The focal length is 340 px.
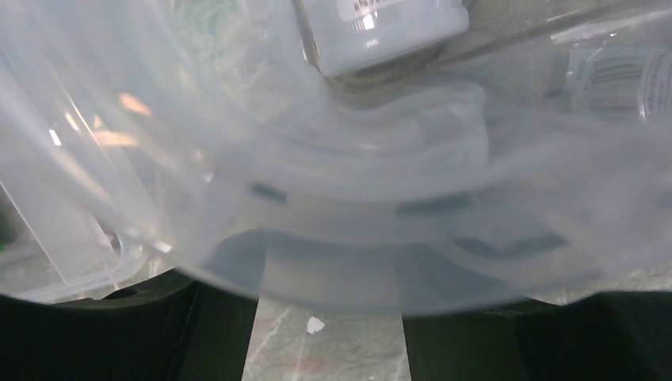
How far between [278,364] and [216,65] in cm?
14.7

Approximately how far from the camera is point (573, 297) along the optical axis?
0.529ft

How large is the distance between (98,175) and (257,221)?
74mm

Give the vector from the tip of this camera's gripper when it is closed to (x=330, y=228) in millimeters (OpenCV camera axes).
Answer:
(0, -1, 7)

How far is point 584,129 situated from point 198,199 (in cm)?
16.5

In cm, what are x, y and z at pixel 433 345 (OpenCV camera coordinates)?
(2.2, 3.8, 8.3)

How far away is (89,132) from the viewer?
14.7cm

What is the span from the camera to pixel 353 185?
5.75 inches

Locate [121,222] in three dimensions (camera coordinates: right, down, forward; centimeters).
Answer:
(-10.3, 1.6, 15.9)

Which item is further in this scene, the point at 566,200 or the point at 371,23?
the point at 566,200

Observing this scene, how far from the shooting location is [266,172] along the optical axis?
14.8 centimetres

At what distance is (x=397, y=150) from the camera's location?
141 millimetres

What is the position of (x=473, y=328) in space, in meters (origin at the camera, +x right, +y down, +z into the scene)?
(0.022, 0.024, 0.058)

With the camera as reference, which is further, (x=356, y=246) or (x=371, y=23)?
(x=356, y=246)

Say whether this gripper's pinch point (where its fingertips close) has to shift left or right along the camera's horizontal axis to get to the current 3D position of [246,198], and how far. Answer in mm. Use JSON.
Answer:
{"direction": "left", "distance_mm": 37}

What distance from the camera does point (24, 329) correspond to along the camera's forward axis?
1.58 inches

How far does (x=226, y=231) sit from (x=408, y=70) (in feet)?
0.345

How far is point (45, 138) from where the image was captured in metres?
0.148

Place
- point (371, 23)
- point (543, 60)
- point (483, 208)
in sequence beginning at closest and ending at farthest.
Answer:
point (371, 23) → point (543, 60) → point (483, 208)

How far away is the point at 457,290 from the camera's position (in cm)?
7.8

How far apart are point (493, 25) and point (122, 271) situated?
0.193 metres

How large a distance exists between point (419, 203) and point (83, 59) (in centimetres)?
15.0

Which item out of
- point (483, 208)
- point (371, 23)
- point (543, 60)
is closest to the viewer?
point (371, 23)

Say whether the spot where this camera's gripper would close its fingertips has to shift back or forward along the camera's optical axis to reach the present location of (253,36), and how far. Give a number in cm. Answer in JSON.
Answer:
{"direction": "back", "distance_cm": 1.9}

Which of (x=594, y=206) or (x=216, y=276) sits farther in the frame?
(x=594, y=206)

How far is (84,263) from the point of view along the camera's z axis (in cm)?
16.2

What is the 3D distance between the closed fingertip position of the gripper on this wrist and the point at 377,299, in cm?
4.4
